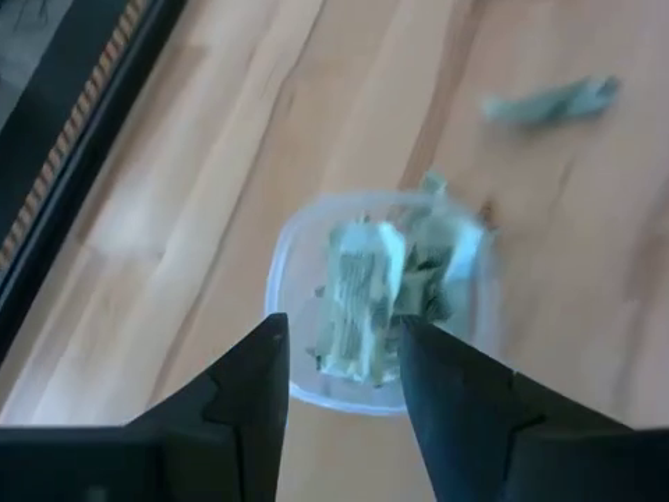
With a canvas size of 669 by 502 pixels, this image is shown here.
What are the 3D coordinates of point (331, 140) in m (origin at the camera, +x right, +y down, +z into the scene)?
(-0.003, -0.065, 0.266)

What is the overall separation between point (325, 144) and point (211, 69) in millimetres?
122

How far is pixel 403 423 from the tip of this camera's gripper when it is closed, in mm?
114

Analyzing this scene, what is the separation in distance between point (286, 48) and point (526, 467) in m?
0.300

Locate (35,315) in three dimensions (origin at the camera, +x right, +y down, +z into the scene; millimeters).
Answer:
(-213, 46, 304)

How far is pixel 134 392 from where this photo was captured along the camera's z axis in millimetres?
256

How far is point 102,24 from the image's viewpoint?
6.196ft

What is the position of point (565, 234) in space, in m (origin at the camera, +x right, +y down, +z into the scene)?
(0.102, -0.007, 0.207)

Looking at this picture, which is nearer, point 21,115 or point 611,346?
point 611,346

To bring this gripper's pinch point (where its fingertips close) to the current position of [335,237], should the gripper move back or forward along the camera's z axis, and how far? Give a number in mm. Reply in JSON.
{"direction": "forward", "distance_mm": 65}

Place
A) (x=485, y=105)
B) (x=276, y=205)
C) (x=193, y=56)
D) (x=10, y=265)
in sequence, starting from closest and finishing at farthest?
(x=485, y=105) < (x=276, y=205) < (x=10, y=265) < (x=193, y=56)

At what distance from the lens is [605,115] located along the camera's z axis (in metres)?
0.218

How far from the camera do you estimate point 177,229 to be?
28.4 cm

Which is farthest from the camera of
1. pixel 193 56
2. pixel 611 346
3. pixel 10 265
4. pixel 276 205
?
pixel 193 56

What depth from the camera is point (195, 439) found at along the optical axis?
42 millimetres

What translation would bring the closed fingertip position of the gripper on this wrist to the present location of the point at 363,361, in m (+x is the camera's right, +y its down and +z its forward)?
(0.007, 0.019, 0.051)

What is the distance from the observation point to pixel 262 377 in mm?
72

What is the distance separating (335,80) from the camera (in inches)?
11.01

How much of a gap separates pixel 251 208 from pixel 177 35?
0.589 ft

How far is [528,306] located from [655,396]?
0.054 m

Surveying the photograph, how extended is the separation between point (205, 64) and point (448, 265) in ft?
0.822

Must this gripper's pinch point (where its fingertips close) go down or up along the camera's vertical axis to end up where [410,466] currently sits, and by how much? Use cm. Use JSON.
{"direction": "down", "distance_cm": 7.4}

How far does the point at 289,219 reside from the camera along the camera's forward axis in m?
0.258

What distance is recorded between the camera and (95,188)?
325 mm

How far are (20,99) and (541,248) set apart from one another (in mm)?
2402

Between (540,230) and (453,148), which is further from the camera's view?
(453,148)

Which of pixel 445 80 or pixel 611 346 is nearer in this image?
pixel 611 346
